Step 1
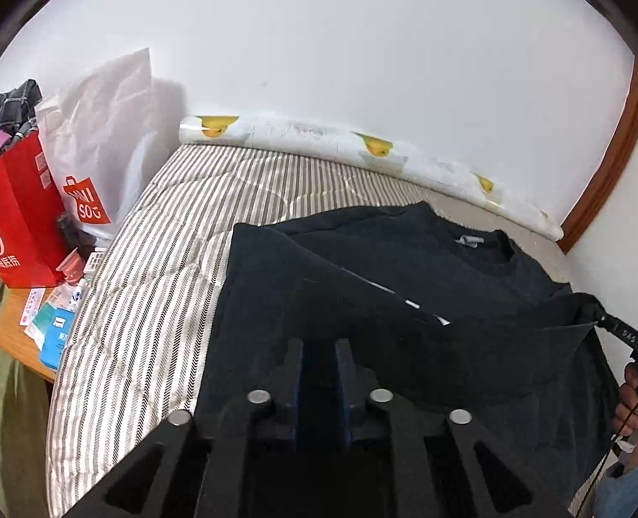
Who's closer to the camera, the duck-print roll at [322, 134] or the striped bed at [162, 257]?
striped bed

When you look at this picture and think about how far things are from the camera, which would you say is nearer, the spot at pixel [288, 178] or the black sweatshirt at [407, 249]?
black sweatshirt at [407, 249]

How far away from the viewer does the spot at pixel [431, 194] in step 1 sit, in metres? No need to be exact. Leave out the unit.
0.39

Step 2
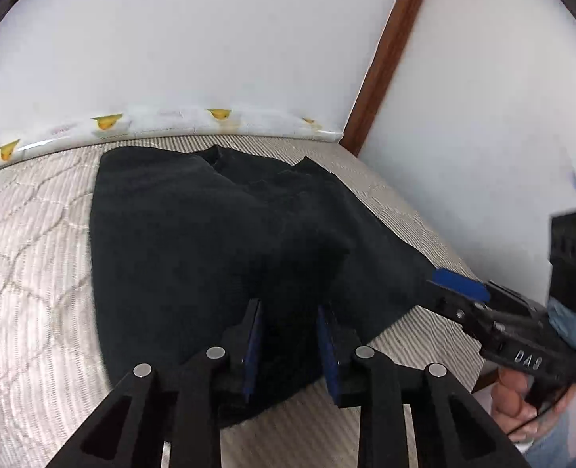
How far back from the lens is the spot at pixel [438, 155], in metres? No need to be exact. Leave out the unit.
0.54

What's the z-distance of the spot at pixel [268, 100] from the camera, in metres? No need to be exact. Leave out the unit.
0.53

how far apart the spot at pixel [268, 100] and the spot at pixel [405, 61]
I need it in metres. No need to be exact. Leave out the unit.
0.44

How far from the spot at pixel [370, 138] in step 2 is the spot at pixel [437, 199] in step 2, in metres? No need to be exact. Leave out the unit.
0.29

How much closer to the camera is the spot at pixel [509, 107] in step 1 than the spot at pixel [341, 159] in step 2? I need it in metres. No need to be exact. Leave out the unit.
0.21

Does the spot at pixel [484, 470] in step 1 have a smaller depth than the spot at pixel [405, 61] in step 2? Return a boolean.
True

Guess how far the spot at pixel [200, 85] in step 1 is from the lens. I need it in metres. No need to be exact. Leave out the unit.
0.31

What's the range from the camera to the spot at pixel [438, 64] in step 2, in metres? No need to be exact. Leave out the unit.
0.45

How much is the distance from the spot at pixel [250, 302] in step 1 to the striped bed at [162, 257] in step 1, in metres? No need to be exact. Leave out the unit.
0.10

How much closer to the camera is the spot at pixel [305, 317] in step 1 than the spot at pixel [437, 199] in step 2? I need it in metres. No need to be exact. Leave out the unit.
0.42

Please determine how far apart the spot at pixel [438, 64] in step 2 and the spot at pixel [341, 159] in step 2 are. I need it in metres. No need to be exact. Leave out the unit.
0.43

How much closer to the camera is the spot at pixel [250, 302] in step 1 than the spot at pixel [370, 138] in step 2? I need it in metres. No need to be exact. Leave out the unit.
0.55

